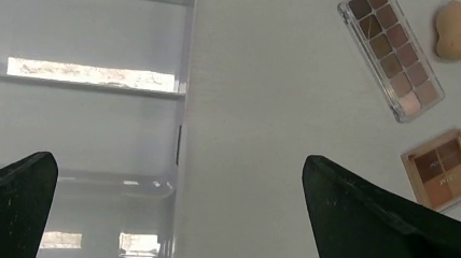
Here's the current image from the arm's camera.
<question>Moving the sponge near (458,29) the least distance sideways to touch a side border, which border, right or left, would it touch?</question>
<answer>Right.</answer>
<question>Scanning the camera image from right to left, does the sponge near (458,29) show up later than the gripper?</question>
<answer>No.</answer>
